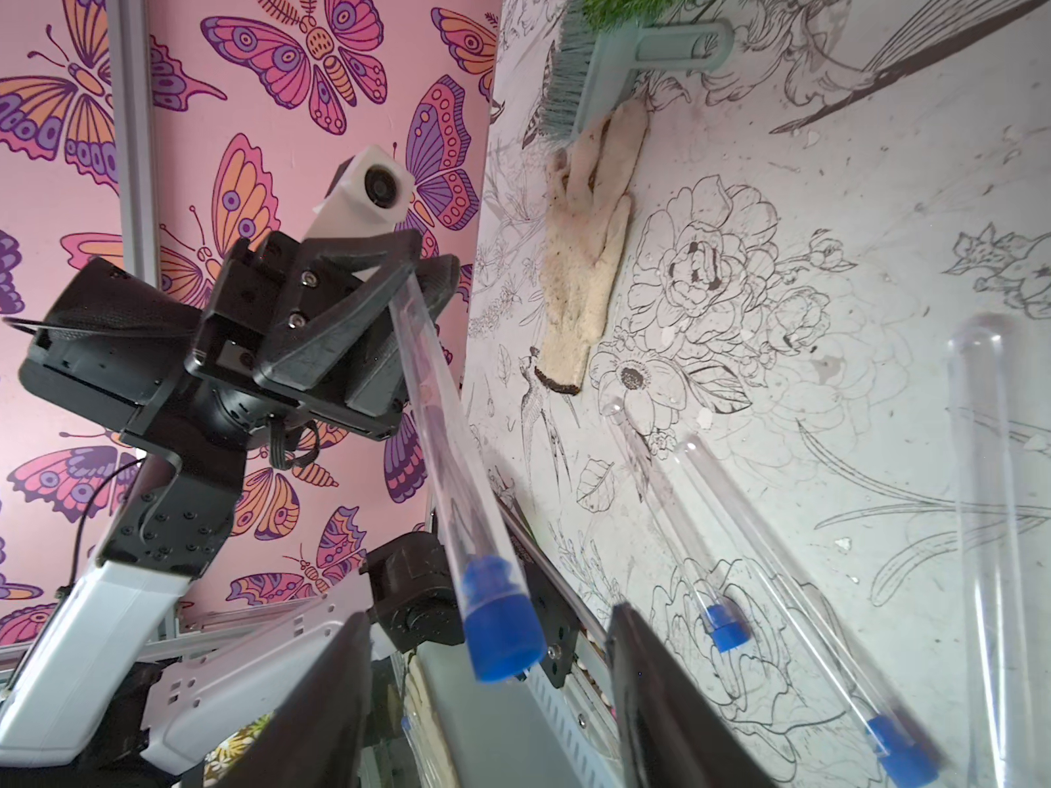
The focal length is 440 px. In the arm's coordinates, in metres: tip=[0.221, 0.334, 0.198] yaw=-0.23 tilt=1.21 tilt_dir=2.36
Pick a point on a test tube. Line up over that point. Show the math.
Test tube: pixel (494, 605)
Where the gripper would land: (941, 540)
Offset right in the picture ≈ 0.007 m (as if seen from straight overhead; perspective puts the point's pixel left of the landing spot)
Offset up in the picture ≈ 0.010 m (as if seen from straight overhead; perspective puts the point's pixel below the landing spot)
Picture right, in the arm's axes = (cos(yaw), sin(yaw)) = (cos(-0.23), sin(-0.23)) = (0.974, -0.228)
Picture up, in the arm's axes = (-sin(yaw), cos(yaw)) = (0.228, 0.974)
Move = offset right * picture right + offset up * picture up = 0.007 * (0.974, -0.228) + 0.010 * (0.228, 0.974) = (0.009, 0.008) m
Target = tip + move = (0.221, 0.334) + (0.009, 0.008) = (0.230, 0.342) m
Length of the move = sqrt(0.009^2 + 0.008^2) = 0.012 m
Already lined up (within 0.02 m)? 0.012 < 0.02, so yes
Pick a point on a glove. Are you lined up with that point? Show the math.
Glove: pixel (590, 203)
Where the gripper would land: (941, 540)
Offset right in the picture ≈ -0.193 m
Offset up in the picture ≈ 0.196 m
Picture right, in the arm's axes = (cos(yaw), sin(yaw)) = (cos(-0.23), sin(-0.23)) = (0.974, -0.228)
Picture up, in the arm's axes = (-sin(yaw), cos(yaw)) = (0.228, 0.974)
Move = offset right * picture right + offset up * picture up = -0.193 * (0.974, -0.228) + 0.196 * (0.228, 0.974) = (-0.143, 0.235) m
Target = tip + move = (0.221, 0.334) + (-0.143, 0.235) = (0.078, 0.569) m
Length of the move = sqrt((-0.143)^2 + 0.235^2) = 0.275 m
Lined up (within 0.02 m)? 0.275 >= 0.02, so no
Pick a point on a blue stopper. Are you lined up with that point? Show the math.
Blue stopper: pixel (906, 762)
Where the gripper would land: (941, 540)
Offset right in the picture ≈ -0.009 m
Offset up in the picture ≈ -0.080 m
Picture right, in the arm's axes = (cos(yaw), sin(yaw)) = (cos(-0.23), sin(-0.23)) = (0.974, -0.228)
Picture up, in the arm's axes = (-sin(yaw), cos(yaw)) = (0.228, 0.974)
Move = offset right * picture right + offset up * picture up = -0.009 * (0.974, -0.228) + (-0.080) * (0.228, 0.974) = (-0.027, -0.076) m
Target = tip + move = (0.221, 0.334) + (-0.027, -0.076) = (0.194, 0.258) m
Length of the move = sqrt((-0.027)^2 + (-0.076)^2) = 0.081 m
Lined up (within 0.02 m)? 0.081 >= 0.02, so no
